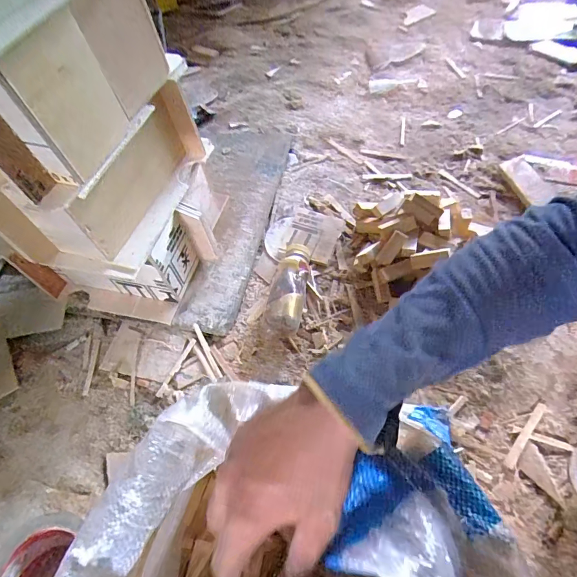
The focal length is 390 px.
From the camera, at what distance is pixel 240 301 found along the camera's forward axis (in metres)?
0.61

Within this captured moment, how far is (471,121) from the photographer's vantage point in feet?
2.67

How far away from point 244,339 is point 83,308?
27.5 cm

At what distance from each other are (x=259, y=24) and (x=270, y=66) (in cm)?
25.7

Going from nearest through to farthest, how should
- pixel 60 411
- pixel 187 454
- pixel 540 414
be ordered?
pixel 187 454
pixel 540 414
pixel 60 411

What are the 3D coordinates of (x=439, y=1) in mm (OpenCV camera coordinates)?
(426, -810, 1112)

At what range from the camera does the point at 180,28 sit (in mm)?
1124

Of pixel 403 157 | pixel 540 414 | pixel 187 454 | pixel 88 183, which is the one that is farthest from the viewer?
pixel 403 157

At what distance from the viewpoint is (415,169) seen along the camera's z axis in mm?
762

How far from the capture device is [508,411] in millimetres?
493

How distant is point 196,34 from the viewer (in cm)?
110.2

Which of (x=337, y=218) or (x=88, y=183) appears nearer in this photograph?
(x=88, y=183)

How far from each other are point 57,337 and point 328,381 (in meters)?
0.54

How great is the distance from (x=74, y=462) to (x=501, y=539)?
0.49m

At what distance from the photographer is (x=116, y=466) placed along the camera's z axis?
50.5 centimetres

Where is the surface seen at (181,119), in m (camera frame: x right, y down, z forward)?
(-0.149, -0.235, 0.547)

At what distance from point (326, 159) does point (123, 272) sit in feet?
1.53

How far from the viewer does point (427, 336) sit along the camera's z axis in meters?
0.25

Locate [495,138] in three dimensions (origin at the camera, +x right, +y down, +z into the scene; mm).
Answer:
(405, -293, 769)

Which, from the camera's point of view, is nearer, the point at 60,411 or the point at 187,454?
the point at 187,454

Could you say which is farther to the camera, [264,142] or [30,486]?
[264,142]

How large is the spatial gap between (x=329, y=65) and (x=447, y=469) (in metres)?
1.00

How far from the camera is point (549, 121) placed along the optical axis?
783 millimetres
